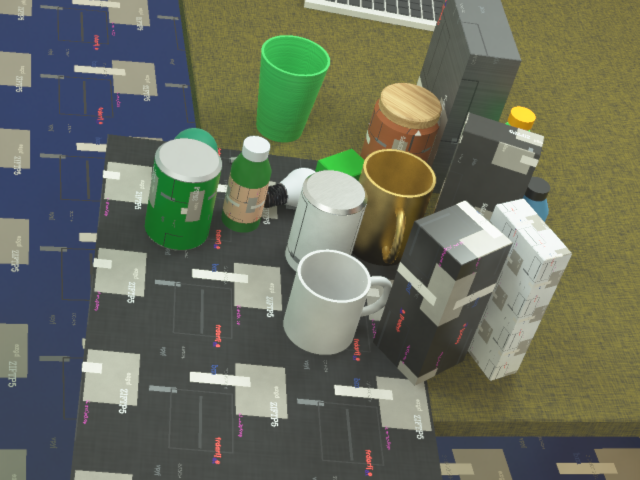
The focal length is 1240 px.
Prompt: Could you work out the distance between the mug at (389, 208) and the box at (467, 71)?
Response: 20cm.

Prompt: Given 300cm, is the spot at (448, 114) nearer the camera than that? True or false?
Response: True.

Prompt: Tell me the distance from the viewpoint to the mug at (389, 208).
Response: 141cm.

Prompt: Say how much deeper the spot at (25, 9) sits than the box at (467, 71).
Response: 179cm.

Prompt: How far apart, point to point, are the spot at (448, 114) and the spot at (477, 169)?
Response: 14cm.

